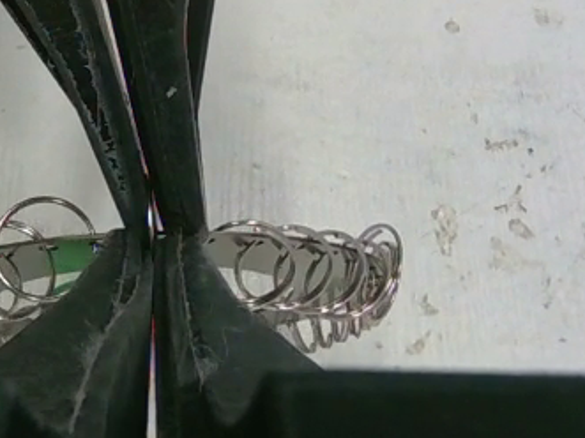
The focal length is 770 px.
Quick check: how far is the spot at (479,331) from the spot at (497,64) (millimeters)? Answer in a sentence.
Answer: My estimate is 126mm.
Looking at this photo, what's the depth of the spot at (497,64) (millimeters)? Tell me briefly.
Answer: Somewhere near 368mm.
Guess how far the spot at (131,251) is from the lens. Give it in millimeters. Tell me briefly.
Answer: Roughly 130mm.
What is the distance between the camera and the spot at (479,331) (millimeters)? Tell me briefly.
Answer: Approximately 321mm.
